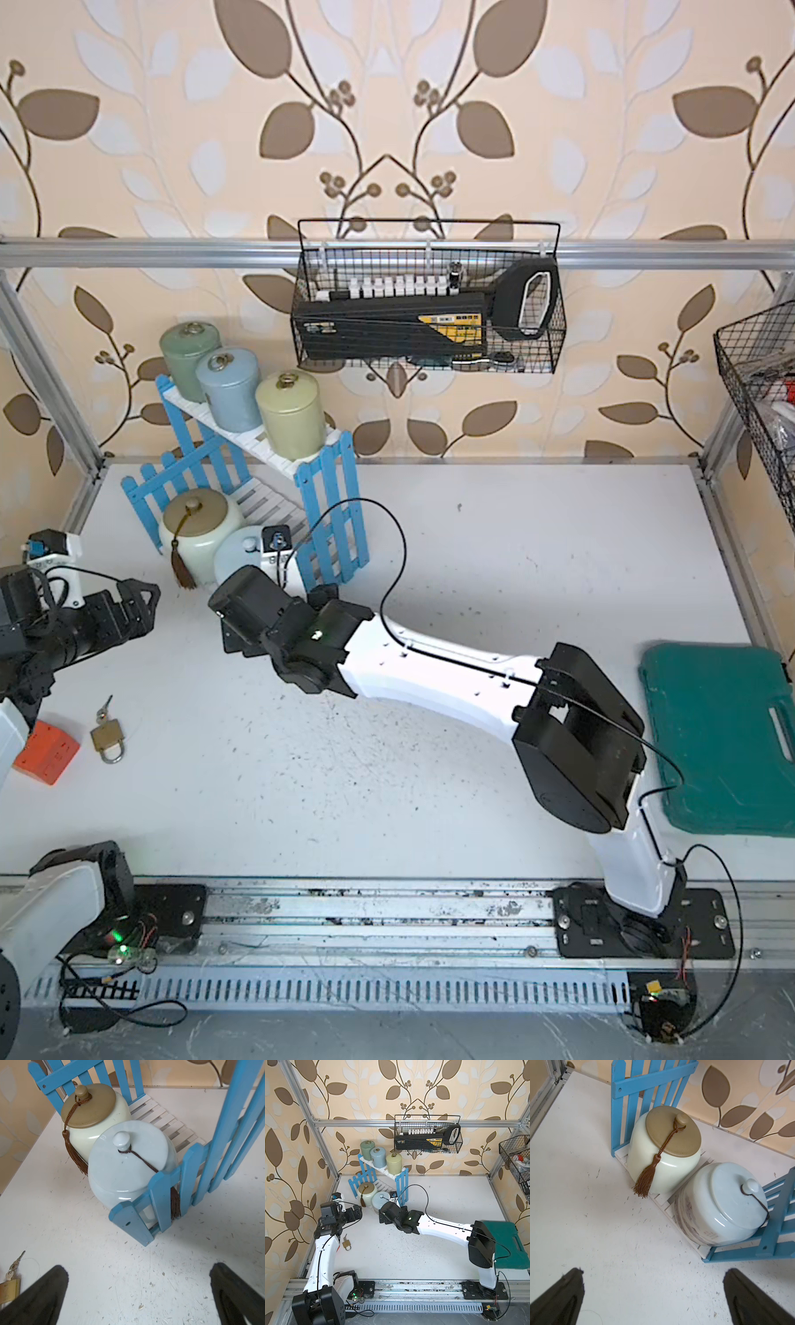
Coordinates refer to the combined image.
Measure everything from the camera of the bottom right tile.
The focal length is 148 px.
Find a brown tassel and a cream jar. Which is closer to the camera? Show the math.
Brown tassel: pixel (645, 1179), depth ≈ 25.3 cm
Cream jar: pixel (664, 1156), depth ≈ 22.6 cm
Depths: 22.6 < 25.3
Answer: cream jar
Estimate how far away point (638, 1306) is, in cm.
23.6
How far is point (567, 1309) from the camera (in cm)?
7.9
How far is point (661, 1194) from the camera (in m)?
0.319
